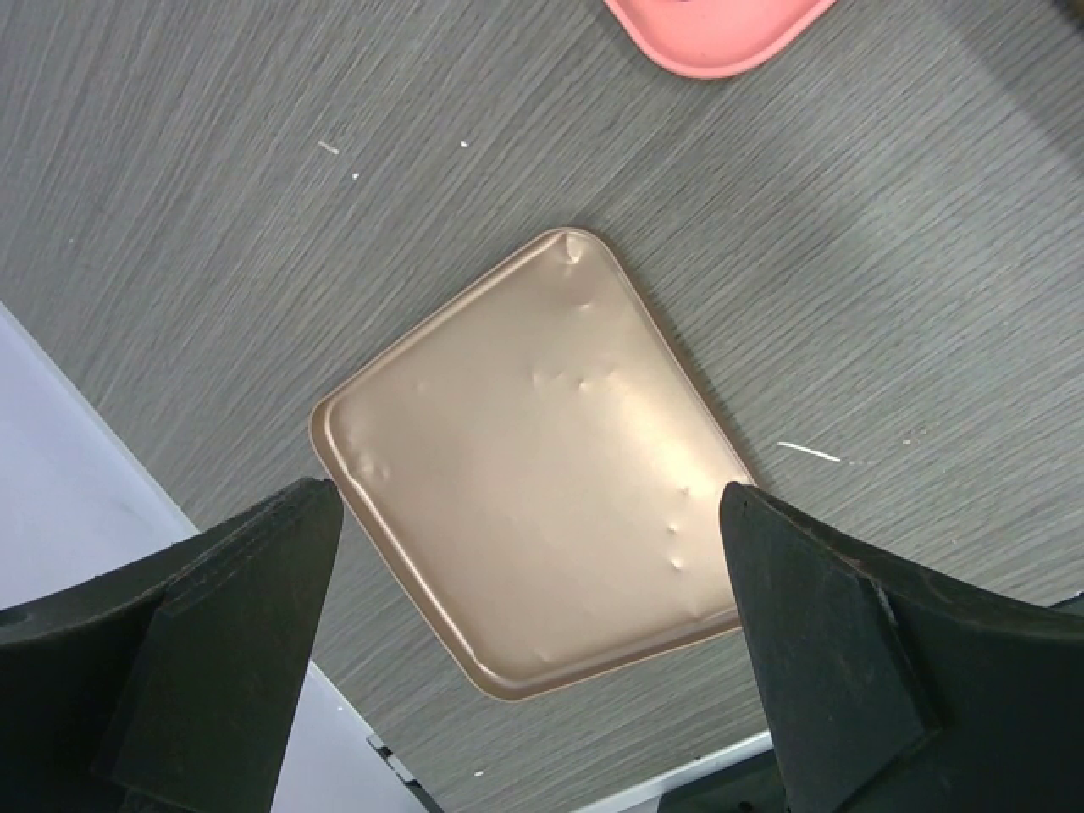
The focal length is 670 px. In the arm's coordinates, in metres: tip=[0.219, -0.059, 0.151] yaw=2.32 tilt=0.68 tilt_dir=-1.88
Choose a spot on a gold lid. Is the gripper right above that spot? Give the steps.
Gold lid: at (534, 458)
Going straight down, the gripper lands at: (655, 362)
Error right in the picture ≈ -0.054 m
Error up in the picture ≈ -0.049 m
Picture right, in the arm's axes = (cos(yaw), sin(yaw)) = (cos(2.32), sin(2.32)) = (-0.681, 0.732)
Picture up, in the arm's axes = (-sin(yaw), cos(yaw)) = (-0.732, -0.681)
Move = error right × picture right + error up × picture up = -0.054 × (-0.681, 0.732) + (-0.049) × (-0.732, -0.681) = (0.073, -0.006) m
Target = tip + move = (0.219, -0.059) + (0.073, -0.006) = (0.292, -0.065) m
Length of the move = √(0.073² + (-0.006)²) = 0.073 m
Lined up (within 0.02 m)? 0.073 ≥ 0.02, so no
